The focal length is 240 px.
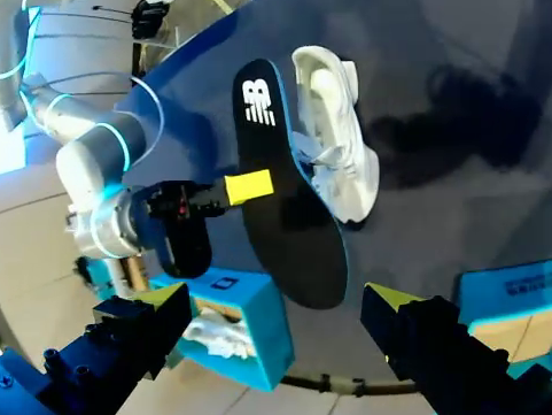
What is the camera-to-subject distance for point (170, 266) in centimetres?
24.0

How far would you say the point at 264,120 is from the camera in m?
0.21

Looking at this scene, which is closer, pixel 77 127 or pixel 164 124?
pixel 77 127

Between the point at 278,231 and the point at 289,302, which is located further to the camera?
the point at 289,302

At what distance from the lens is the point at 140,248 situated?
288 mm

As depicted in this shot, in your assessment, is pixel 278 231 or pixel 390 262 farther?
pixel 390 262

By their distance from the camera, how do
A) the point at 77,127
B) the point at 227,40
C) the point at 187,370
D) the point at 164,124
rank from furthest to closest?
the point at 187,370 → the point at 164,124 → the point at 227,40 → the point at 77,127

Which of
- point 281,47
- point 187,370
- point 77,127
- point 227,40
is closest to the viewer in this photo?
point 77,127

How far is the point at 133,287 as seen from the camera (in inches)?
65.97

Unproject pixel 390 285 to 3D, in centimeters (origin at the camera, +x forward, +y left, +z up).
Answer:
(42.5, -22.6, -15.7)

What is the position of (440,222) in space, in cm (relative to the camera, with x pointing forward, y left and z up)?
(35.3, -28.5, -2.9)

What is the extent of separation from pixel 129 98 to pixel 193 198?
0.79 metres

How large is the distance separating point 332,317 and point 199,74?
680mm

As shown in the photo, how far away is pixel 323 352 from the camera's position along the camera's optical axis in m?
0.55

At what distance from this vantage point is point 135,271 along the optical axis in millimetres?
1587

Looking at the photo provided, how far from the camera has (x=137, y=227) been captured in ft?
0.87

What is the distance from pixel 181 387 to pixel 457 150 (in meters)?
2.68

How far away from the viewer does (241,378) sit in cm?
55.4

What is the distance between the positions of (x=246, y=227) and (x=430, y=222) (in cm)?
32.4

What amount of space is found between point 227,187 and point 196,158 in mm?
437

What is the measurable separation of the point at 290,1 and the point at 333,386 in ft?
7.57

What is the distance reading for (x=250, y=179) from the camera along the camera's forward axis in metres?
0.21

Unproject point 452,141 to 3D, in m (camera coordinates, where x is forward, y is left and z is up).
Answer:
(0.310, -0.290, 0.103)
